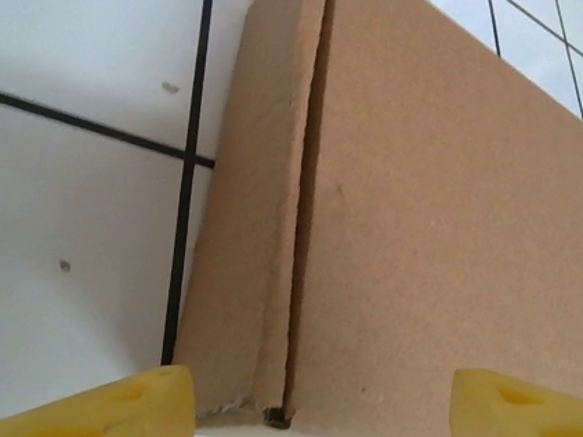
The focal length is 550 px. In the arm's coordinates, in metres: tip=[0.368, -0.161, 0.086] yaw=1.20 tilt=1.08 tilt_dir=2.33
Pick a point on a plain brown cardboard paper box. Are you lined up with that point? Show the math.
Plain brown cardboard paper box: pixel (416, 220)
Spot straight below the gripper: (244, 405)
Error right in the picture ≈ 0.052 m
Error up in the picture ≈ 0.054 m
Picture right, in the arm's axes = (cos(yaw), sin(yaw)) = (cos(1.20), sin(1.20)) = (0.362, 0.932)
Picture up, in the arm's axes = (-sin(yaw), cos(yaw)) = (-0.932, 0.362)
Move = error right × picture right + error up × picture up = 0.052 × (0.362, 0.932) + 0.054 × (-0.932, 0.362) = (-0.032, 0.068) m
New position = tip + move = (0.368, -0.161) + (-0.032, 0.068) = (0.336, -0.093) m
Distance to move = √((-0.032)² + 0.068²) = 0.075 m
Lined up (within 0.02 m)? 0.075 ≥ 0.02, so no
